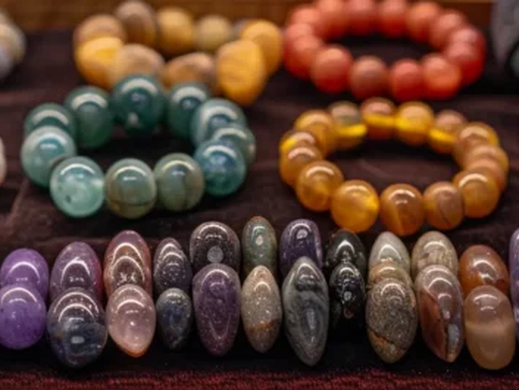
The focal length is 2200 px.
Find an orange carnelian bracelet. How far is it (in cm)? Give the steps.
Location: (393, 197)
Endpoints: (280, 159), (505, 177)
Size in pixels = sqrt((505 - 280)^2 + (177 - 159)^2) = 226 px
Physical size: about 7.1 cm
Distance = focal length * physical size / size in pixels = 2200 * 7.1 / 226 = 69.1 cm
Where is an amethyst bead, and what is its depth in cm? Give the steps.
Location: (218, 306)
Endpoints: (216, 264), (218, 356)
Size in pixels = sqrt((218 - 216)^2 + (356 - 264)^2) = 92 px
Physical size: about 2.6 cm
Distance = focal length * physical size / size in pixels = 2200 * 2.6 / 92 = 62.2 cm
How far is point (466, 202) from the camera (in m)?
0.68
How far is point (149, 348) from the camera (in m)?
0.63
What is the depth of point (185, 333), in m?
0.62
